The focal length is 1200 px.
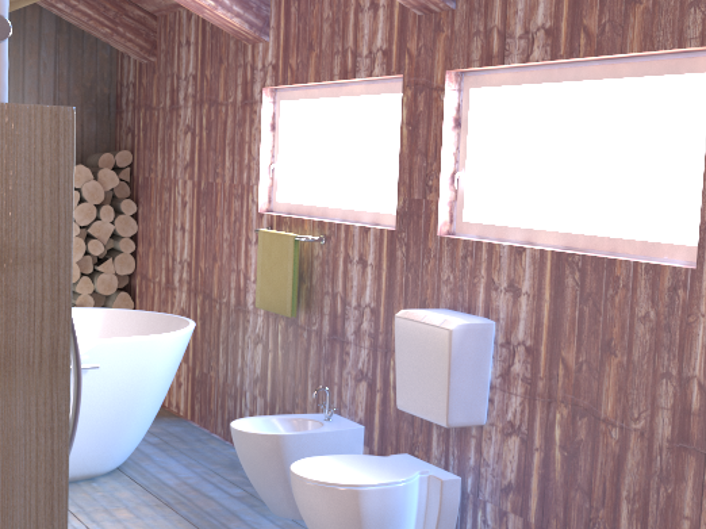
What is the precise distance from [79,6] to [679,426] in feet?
14.9

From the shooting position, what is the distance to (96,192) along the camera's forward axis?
7.05 metres

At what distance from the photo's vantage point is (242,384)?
584cm

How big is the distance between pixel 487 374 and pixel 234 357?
216cm

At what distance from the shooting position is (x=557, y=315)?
3739 mm

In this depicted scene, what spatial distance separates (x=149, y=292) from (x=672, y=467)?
4278 mm

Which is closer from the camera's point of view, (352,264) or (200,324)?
(352,264)

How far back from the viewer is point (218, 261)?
6.11 m

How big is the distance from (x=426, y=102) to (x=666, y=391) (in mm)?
1534

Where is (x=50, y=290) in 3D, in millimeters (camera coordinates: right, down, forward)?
(-489, 42, 1917)

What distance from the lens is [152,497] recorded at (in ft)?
16.2

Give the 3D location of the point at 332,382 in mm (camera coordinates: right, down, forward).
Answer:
(-89, 496, 5034)

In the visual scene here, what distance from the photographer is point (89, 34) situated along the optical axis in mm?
7439

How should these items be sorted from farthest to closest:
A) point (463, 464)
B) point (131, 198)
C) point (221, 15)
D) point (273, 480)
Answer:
point (131, 198) → point (221, 15) → point (273, 480) → point (463, 464)

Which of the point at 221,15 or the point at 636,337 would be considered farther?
the point at 221,15

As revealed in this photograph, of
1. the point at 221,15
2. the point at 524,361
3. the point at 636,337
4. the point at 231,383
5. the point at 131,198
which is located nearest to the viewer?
the point at 636,337

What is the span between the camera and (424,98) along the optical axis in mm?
4408

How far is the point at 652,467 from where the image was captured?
3.38 metres

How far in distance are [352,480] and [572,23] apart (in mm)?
1577

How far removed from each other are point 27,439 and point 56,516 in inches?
5.6

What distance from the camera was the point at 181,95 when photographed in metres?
6.55

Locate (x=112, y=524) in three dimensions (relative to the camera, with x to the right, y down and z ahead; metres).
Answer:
(-0.92, 1.00, 4.53)

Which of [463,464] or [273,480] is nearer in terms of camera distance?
[463,464]
